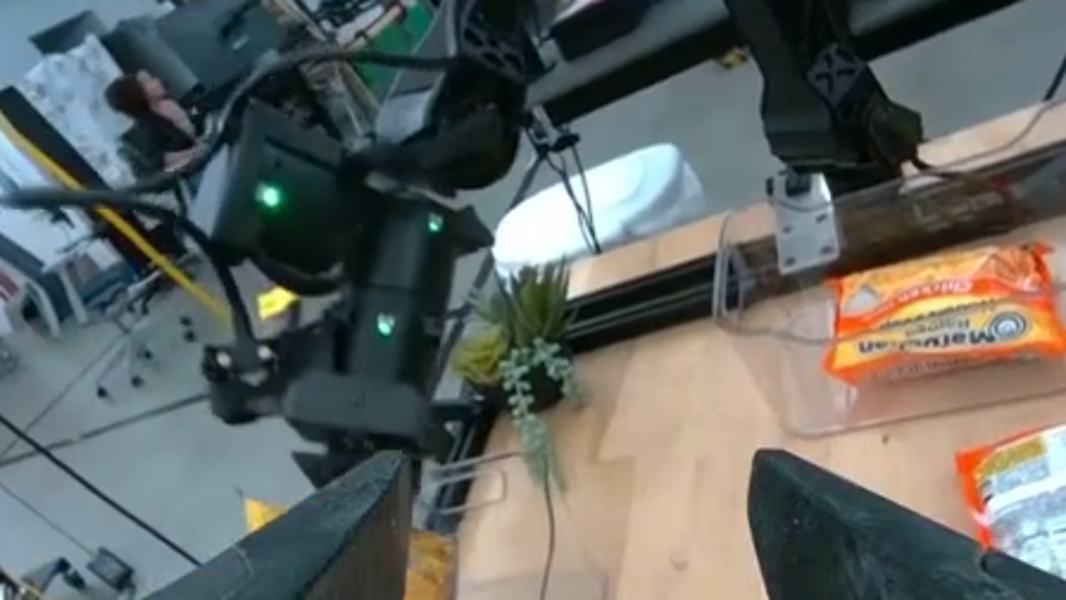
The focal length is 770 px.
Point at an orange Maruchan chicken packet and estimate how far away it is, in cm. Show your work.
Location: (941, 313)
Edges: (836, 327), (1052, 297)
Apparent size = √((1052 − 836)² + (327 − 297)²) = 218 px
Real size ≈ 13.5 cm
Distance = focal length × real size ÷ apparent size = 770 × 13.5 ÷ 218 = 47.7 cm
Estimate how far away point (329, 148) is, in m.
0.372
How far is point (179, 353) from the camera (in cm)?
429.5
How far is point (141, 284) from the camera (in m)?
4.773
